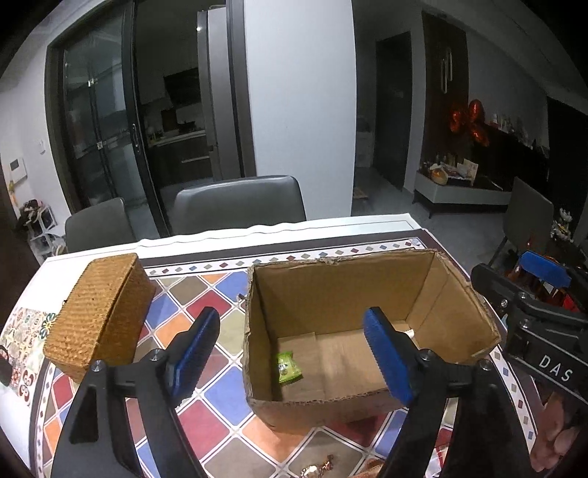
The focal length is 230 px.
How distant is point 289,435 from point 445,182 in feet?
7.472

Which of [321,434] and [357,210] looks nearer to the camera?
[321,434]

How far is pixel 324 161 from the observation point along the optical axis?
1.223m

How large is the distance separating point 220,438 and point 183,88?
144.66 inches

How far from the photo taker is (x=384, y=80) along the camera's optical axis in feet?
7.328

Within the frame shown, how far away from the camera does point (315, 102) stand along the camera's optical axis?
101.0 centimetres

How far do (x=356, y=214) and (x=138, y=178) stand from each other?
1622mm

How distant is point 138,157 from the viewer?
1.109 meters

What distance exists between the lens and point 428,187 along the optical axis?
1.895 metres

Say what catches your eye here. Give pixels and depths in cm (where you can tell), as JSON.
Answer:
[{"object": "woven wicker box", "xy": [99, 313]}, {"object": "open cardboard box", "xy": [456, 294], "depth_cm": 20.3}]

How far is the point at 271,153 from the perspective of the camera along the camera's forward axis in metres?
1.159

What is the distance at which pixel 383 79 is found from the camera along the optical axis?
2244 millimetres

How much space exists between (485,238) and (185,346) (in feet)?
8.526

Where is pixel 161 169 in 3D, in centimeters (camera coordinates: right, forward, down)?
(-191.7, 279.1, -119.2)

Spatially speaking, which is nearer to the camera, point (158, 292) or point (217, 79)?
point (158, 292)

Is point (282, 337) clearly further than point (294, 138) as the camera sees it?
No

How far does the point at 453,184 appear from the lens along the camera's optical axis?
177.8 cm

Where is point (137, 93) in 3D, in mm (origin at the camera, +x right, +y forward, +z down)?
(-948, 893, -968)
